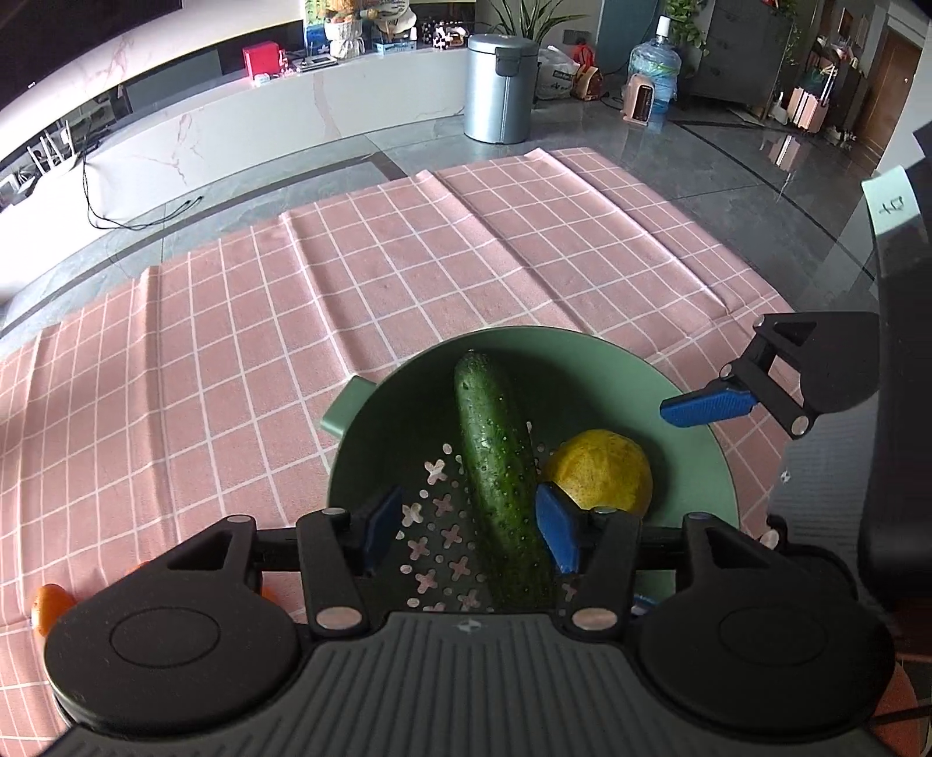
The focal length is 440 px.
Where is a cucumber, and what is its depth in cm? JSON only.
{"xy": [496, 440], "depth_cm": 21.5}
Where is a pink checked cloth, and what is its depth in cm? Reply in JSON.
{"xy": [169, 408], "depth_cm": 28.6}
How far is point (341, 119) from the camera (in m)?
1.33
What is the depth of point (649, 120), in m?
1.73
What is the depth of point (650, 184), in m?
1.31
